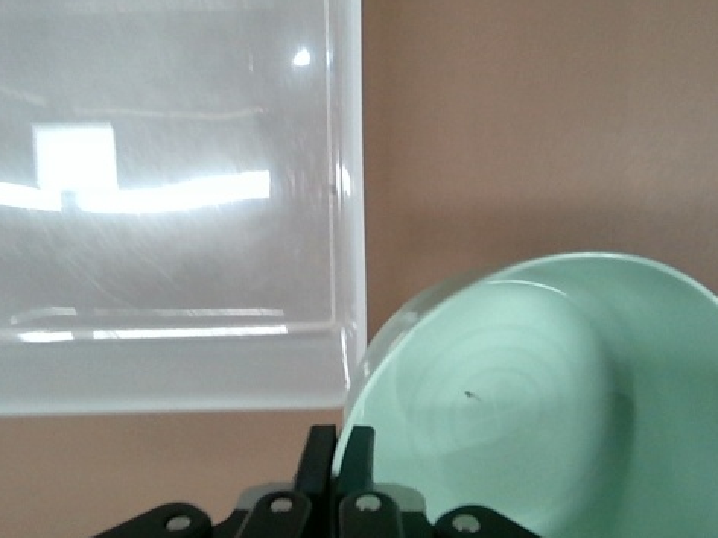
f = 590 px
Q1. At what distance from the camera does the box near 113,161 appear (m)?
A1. 0.342 metres

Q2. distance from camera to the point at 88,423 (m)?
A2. 0.360 metres

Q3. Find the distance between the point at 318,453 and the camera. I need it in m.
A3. 0.144 metres

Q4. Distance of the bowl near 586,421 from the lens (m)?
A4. 0.186 metres

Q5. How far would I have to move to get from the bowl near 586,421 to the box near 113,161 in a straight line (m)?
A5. 0.287 metres

